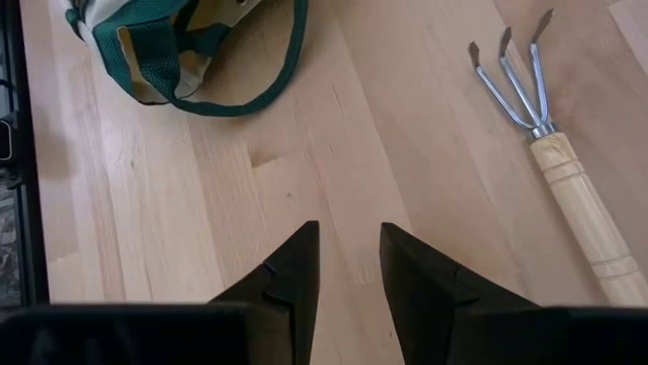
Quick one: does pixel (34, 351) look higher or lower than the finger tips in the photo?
In the photo, pixel (34, 351) appears lower than the finger tips.

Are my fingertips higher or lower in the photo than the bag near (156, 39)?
In the photo, the fingertips appear lower than the bag near (156, 39).

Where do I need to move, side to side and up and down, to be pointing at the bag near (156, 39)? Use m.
0.112 meters to the left and 0.067 meters up, then it's aligned.

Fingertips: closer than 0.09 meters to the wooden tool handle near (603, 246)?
nope

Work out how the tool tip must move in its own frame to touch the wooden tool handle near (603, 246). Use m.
Using the gripper's own axes, the move from the fingertips to the wooden tool handle near (603, 246) is 0.131 meters to the right, 0.033 meters down and 0.047 meters forward.

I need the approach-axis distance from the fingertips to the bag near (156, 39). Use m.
Approx. 0.119 meters.

